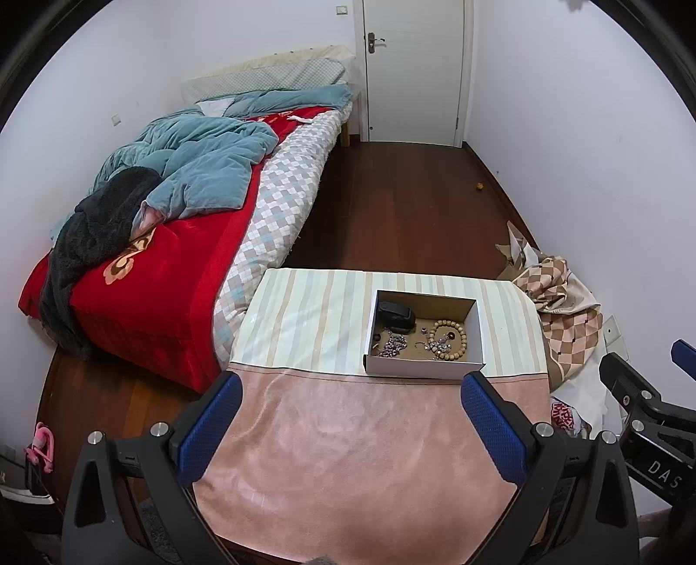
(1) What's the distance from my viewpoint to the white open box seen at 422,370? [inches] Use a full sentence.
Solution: The range from the camera to the white open box seen at 422,370 is 15.0 inches.
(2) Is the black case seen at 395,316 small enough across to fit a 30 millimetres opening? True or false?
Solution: false
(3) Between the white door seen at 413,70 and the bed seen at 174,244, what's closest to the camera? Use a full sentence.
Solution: In the comparison between the white door seen at 413,70 and the bed seen at 174,244, the closer to the camera is the bed.
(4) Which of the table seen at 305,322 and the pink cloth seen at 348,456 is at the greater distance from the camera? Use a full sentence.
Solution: Ranking the table seen at 305,322 and the pink cloth seen at 348,456 by depth, the farther comes out as the table.
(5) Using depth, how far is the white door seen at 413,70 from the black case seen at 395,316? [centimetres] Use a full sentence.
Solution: Measured point to point, the white door seen at 413,70 and the black case seen at 395,316 are 217.5 centimetres apart.
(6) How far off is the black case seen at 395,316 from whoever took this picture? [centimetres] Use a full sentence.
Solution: The black case seen at 395,316 lies at roughly 44.0 centimetres from the camera.
